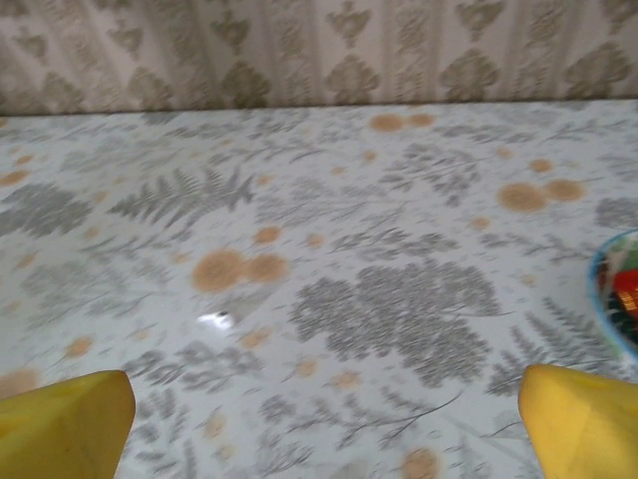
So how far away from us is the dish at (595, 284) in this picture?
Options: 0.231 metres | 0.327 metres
0.231 metres
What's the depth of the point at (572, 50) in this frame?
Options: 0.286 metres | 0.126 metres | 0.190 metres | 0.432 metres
0.432 metres
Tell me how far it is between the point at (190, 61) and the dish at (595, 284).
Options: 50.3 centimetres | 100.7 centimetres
50.3 centimetres
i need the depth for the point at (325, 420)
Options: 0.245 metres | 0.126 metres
0.245 metres
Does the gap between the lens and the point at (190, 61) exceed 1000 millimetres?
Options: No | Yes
No
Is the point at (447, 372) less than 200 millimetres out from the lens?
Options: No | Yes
No
